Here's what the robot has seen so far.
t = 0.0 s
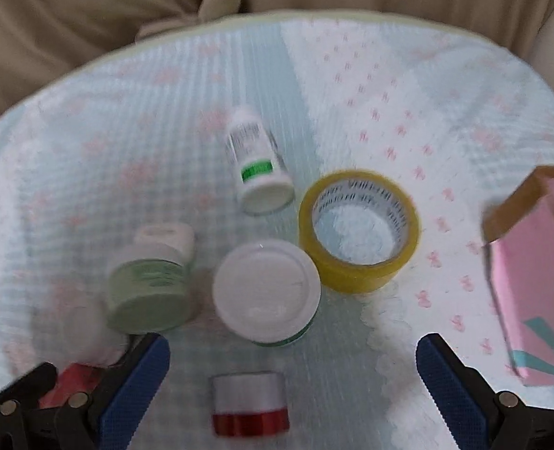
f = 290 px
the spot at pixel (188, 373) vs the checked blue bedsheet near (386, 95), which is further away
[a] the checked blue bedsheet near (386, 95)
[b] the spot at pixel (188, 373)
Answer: a
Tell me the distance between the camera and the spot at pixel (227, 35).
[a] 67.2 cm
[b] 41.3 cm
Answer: b
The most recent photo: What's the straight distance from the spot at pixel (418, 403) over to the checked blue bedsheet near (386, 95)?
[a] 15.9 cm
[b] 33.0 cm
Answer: b
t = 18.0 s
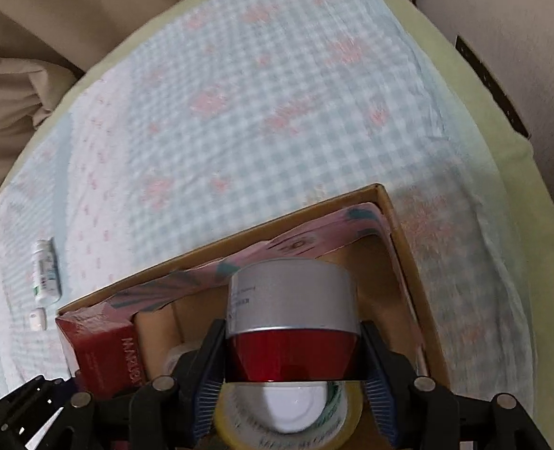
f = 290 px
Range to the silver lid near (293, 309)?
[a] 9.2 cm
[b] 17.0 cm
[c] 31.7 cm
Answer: a
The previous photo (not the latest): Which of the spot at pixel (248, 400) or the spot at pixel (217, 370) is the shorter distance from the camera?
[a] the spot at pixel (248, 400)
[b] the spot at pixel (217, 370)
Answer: a
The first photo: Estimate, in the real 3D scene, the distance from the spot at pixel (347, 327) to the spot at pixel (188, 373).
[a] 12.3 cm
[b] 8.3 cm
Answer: a
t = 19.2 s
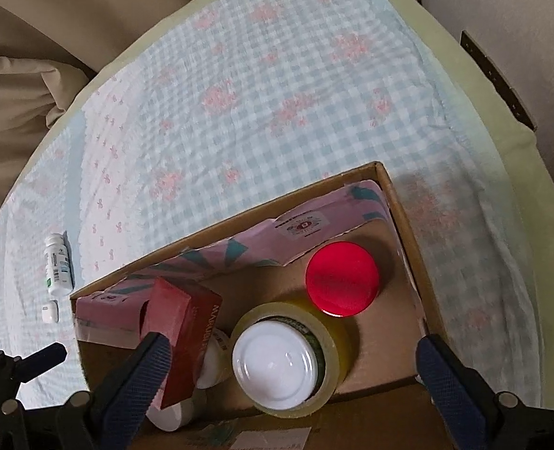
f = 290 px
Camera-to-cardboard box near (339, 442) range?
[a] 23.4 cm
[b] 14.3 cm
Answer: b
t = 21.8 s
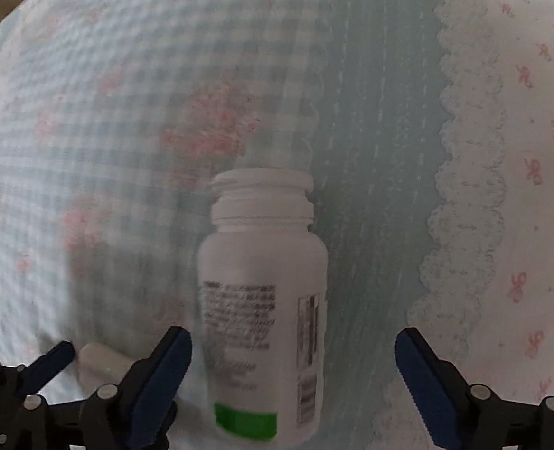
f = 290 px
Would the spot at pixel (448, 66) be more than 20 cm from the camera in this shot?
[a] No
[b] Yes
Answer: a
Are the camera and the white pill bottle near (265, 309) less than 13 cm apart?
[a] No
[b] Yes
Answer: b
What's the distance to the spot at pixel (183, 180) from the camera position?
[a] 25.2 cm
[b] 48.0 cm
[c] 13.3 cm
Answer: c
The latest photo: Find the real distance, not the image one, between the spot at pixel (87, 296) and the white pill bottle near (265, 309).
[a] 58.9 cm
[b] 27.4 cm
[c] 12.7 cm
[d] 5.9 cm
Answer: c
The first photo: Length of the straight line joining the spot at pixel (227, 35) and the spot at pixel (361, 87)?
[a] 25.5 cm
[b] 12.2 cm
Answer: a
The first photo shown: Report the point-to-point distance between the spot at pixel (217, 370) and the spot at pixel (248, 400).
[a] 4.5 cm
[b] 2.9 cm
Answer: a
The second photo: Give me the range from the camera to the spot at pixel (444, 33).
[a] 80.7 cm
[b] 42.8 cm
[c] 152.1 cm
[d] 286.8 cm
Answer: b
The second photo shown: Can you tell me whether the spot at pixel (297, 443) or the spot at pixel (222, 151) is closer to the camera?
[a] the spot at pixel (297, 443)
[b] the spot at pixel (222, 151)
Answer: a
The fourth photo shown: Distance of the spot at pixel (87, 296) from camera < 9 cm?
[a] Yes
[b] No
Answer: b
